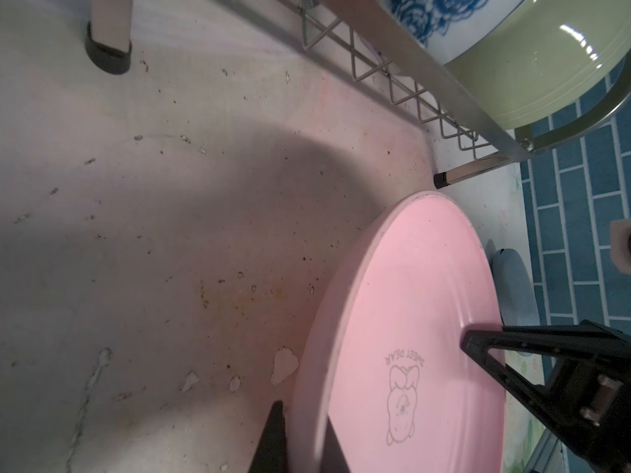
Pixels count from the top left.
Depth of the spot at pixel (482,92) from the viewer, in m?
0.199 m
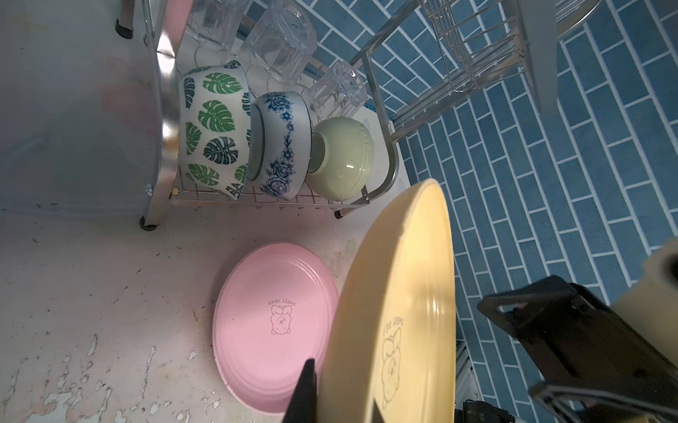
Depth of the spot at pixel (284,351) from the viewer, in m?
0.330 m
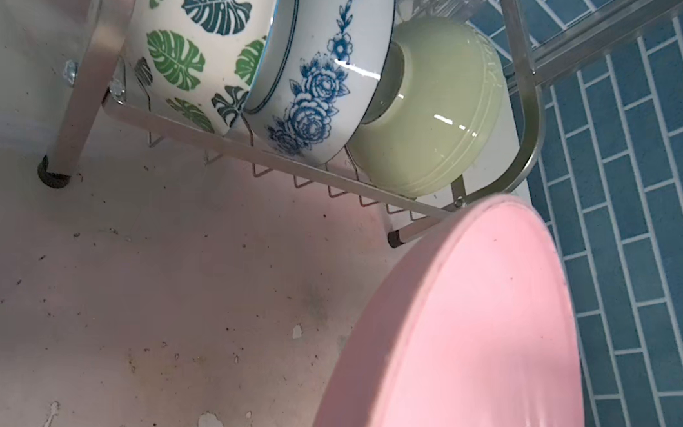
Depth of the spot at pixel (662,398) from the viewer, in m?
0.663 m
